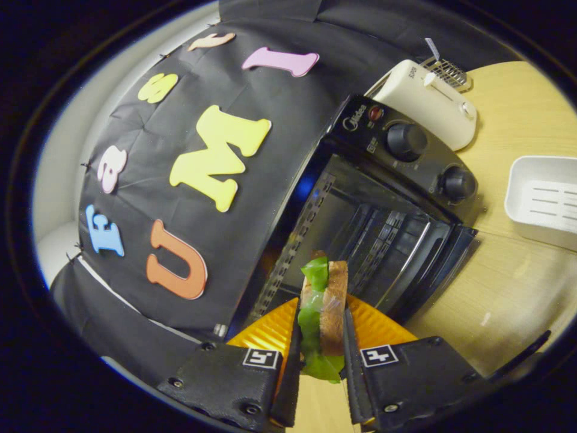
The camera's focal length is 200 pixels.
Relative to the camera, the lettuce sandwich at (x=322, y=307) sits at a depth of 4.1 in.
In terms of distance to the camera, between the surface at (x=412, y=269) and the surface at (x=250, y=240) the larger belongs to the surface at (x=250, y=240).
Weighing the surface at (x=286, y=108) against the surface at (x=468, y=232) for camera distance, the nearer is the surface at (x=468, y=232).
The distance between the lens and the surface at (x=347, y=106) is 4.0 in.
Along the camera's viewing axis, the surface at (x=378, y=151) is 4.5 in out.
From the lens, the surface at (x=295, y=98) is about 20.3 in away.
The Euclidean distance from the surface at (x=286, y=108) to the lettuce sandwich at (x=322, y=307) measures 24.3 in.
